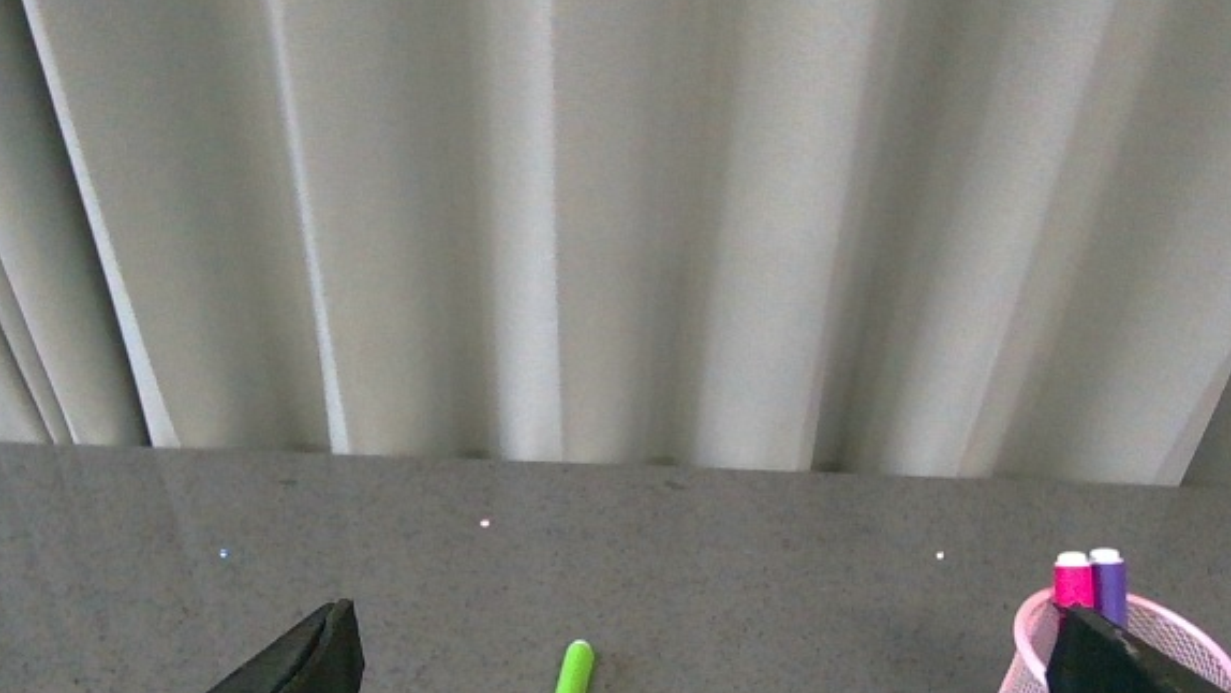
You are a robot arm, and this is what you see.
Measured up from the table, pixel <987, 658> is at 0 millimetres.
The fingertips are 275 millimetres off the table.
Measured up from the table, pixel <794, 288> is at 153 millimetres.
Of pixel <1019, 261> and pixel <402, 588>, pixel <1019, 261> is higher.
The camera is 345 millimetres above the table.
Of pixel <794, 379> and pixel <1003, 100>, pixel <1003, 100> is higher.
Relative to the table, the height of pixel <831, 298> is 145 millimetres.
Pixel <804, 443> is 24 millimetres above the table.
